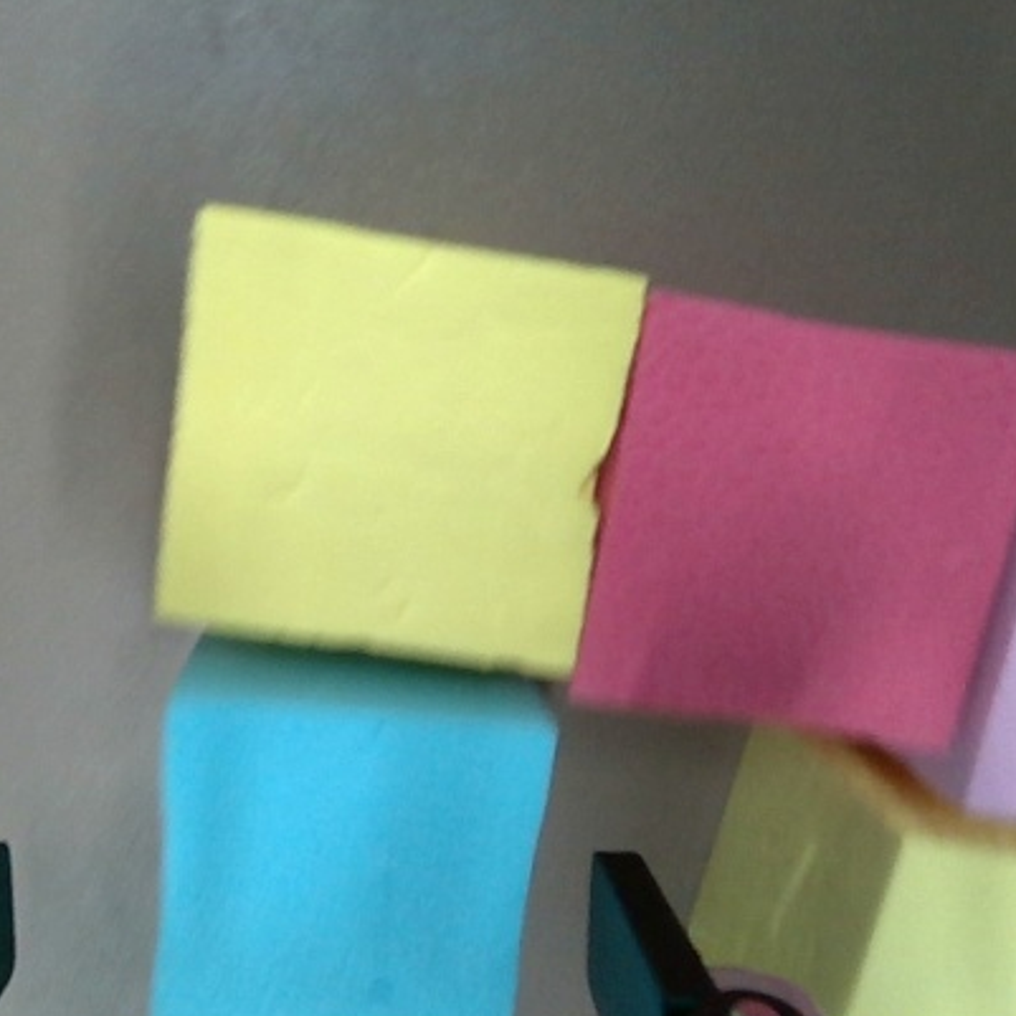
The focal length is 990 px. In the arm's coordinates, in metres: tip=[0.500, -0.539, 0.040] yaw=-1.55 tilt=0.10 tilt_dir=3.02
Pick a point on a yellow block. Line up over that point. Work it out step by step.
Yellow block: pixel (941, 953)
Spot straight below the gripper: (303, 903)
Error right in the image ≈ 0.103 m
Error up in the image ≈ -0.005 m
Image right, in the arm's axes = (cos(yaw), sin(yaw)) = (cos(-1.55), sin(-1.55)) = (0.021, -1.000)
Image up, in the arm's axes = (-sin(yaw), cos(yaw)) = (1.000, 0.021)
Move = error right * image right + error up * image up = 0.103 * (0.021, -1.000) + (-0.005) * (1.000, 0.021) = (-0.003, -0.103) m
Goal = tip + move = (0.500, -0.539) + (-0.003, -0.103) = (0.497, -0.642) m
Distance to move = sqrt((-0.003)^2 + (-0.103)^2) = 0.103 m
Lined up to begin with (within 0.02 m)? 0.103 >= 0.02, so no
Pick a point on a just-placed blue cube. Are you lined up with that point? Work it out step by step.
Just-placed blue cube: pixel (345, 865)
Spot straight below the gripper: (303, 903)
Error right in the image ≈ 0.008 m
Error up in the image ≈ 0.016 m
Image right, in the arm's axes = (cos(yaw), sin(yaw)) = (cos(-1.55), sin(-1.55)) = (0.021, -1.000)
Image up, in the arm's axes = (-sin(yaw), cos(yaw)) = (1.000, 0.021)
Move = error right * image right + error up * image up = 0.008 * (0.021, -1.000) + 0.016 * (1.000, 0.021) = (0.016, -0.008) m
Goal = tip + move = (0.500, -0.539) + (0.016, -0.008) = (0.516, -0.547) m
Distance to move = sqrt(0.016^2 + (-0.008)^2) = 0.018 m
Lined up (within 0.02 m)? 0.018 < 0.02, so yes
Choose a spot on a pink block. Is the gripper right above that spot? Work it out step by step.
Pink block: pixel (822, 518)
Spot straight below the gripper: (303, 903)
Error right in the image ≈ 0.077 m
Error up in the image ≈ 0.066 m
Image right, in the arm's axes = (cos(yaw), sin(yaw)) = (cos(-1.55), sin(-1.55)) = (0.021, -1.000)
Image up, in the arm's axes = (-sin(yaw), cos(yaw)) = (1.000, 0.021)
Move = error right * image right + error up * image up = 0.077 * (0.021, -1.000) + 0.066 * (1.000, 0.021) = (0.068, -0.076) m
Goal = tip + move = (0.500, -0.539) + (0.068, -0.076) = (0.568, -0.615) m
Distance to move = sqrt(0.068^2 + (-0.076)^2) = 0.102 m
Lined up (within 0.02 m)? 0.102 >= 0.02, so no
